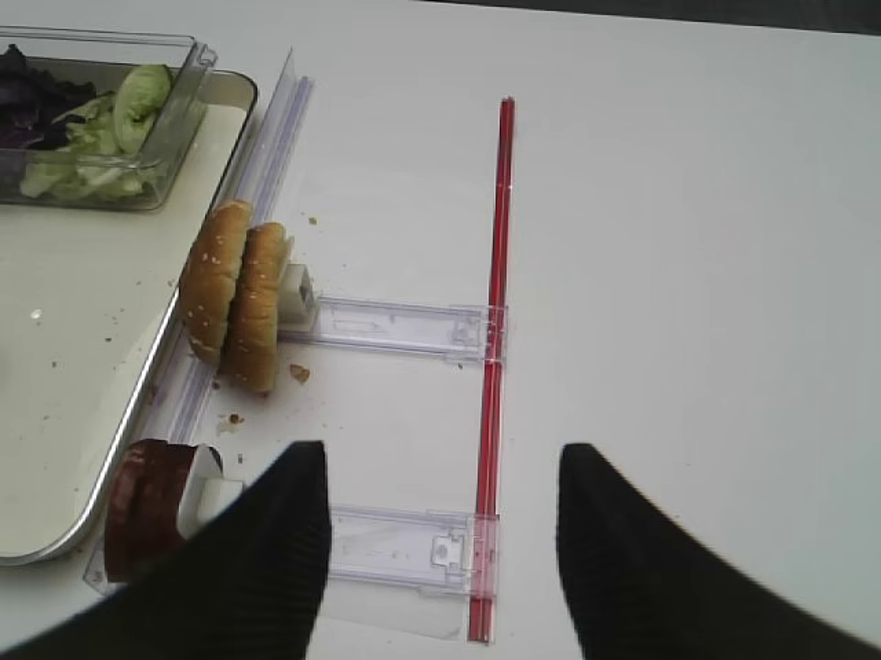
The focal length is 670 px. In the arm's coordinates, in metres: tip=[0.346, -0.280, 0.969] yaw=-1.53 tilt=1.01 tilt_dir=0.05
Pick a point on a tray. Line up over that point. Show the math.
Tray: at (87, 275)
Spot straight below the gripper: (445, 657)
Offset right in the image ≈ -0.217 m
Offset up in the image ≈ 0.209 m
Image right, in the arm's axes = (cos(yaw), sin(yaw)) = (cos(-1.53), sin(-1.53)) = (0.041, -0.999)
Image up, in the arm's axes = (-sin(yaw), cos(yaw)) = (0.999, 0.041)
Move = offset right * image right + offset up * image up = -0.217 * (0.041, -0.999) + 0.209 * (0.999, 0.041) = (0.200, 0.225) m
New position = tip + move = (0.346, -0.280) + (0.200, 0.225) = (0.546, -0.055) m
Distance to move = sqrt(0.200^2 + 0.225^2) = 0.301 m
Lined up to begin with (within 0.02 m)? 0.301 >= 0.02, so no
